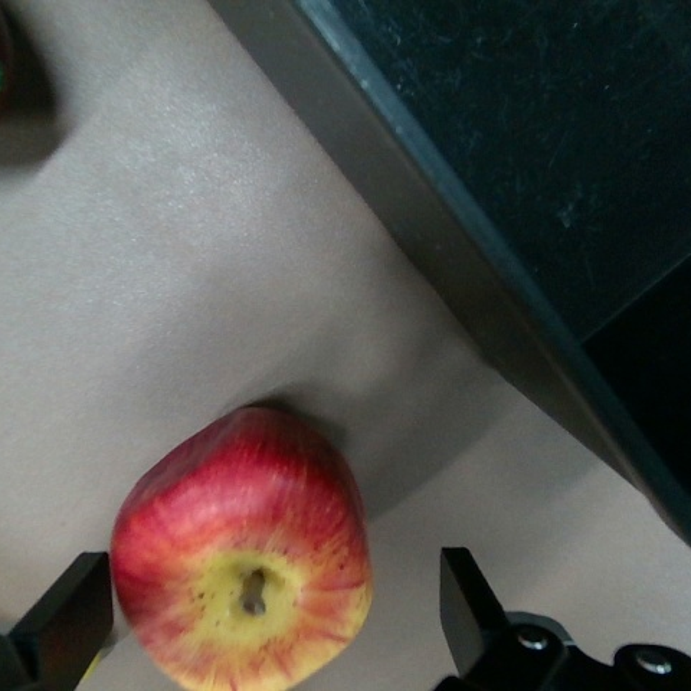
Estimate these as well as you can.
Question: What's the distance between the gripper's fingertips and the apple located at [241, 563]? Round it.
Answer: approximately 0.04 metres

